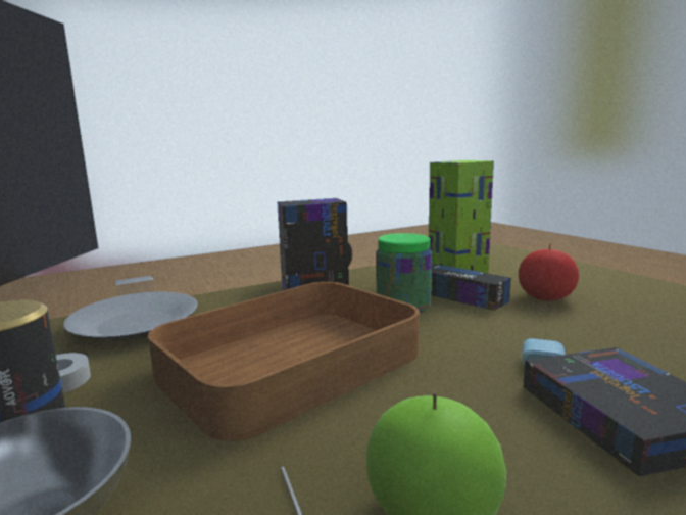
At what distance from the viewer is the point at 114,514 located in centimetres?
30.0

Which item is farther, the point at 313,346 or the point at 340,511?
the point at 313,346

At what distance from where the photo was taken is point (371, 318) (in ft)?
1.956

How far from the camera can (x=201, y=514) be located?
0.987 feet

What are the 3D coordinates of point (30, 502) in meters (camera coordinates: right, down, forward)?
(-0.217, 0.170, 0.304)

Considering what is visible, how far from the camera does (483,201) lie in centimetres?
74.8

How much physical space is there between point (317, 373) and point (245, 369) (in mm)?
111

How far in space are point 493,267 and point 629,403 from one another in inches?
20.41

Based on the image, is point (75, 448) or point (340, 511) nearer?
point (340, 511)

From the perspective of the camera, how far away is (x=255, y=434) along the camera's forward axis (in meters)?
0.383

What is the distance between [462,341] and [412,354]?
0.083 meters

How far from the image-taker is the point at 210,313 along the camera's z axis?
535mm

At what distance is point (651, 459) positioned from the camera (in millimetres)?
338

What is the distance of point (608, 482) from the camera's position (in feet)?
1.096

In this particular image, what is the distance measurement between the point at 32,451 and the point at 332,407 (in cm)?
24.3

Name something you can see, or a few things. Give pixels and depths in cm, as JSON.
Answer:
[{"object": "can", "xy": [3, 362], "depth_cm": 34.7}, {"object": "box", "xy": [313, 241], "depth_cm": 65.4}, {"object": "tray", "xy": [277, 344], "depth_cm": 55.4}, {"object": "jar", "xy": [404, 269], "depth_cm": 63.2}]

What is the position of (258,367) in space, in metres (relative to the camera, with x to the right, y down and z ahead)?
(-0.093, 0.121, 0.497)

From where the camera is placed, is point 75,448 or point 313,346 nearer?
point 75,448
